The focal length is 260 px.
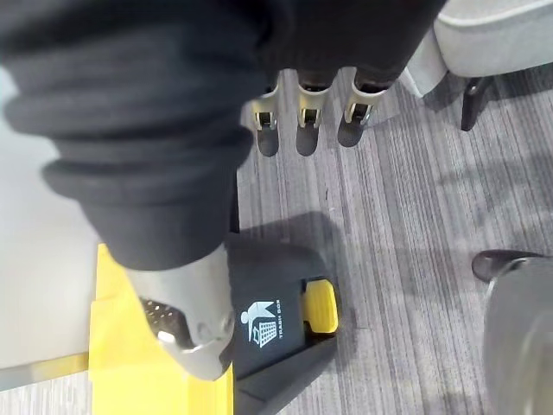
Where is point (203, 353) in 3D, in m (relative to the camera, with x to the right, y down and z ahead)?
(-0.017, 0.036, 0.068)

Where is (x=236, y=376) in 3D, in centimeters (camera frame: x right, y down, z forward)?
(-4.6, 22.1, 35.9)

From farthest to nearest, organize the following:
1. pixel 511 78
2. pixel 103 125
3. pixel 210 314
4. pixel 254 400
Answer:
1. pixel 511 78
2. pixel 254 400
3. pixel 210 314
4. pixel 103 125

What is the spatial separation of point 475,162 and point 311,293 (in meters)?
0.440

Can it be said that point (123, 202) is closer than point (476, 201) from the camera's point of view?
Yes

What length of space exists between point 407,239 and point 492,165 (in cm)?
21.0

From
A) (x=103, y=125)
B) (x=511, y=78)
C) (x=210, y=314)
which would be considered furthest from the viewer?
(x=511, y=78)

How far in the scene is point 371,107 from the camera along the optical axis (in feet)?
0.433

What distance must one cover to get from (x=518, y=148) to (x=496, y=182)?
0.074 metres

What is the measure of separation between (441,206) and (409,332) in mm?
268

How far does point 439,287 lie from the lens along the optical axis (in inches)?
20.45

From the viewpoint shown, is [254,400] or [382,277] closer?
[254,400]

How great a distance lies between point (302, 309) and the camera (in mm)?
618

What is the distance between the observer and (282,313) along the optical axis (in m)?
0.494

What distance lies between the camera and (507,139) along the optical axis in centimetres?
50.1

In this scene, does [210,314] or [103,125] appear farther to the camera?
[210,314]

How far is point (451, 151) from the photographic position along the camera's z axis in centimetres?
54.8

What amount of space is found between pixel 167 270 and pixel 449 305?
606 millimetres

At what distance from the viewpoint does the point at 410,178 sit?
0.581m

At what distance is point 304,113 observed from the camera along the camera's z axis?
0.154 m

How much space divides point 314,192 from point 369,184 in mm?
146

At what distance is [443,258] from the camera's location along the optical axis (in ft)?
1.720

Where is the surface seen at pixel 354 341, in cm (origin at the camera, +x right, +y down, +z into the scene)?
(19.0, 28.2, 58.3)
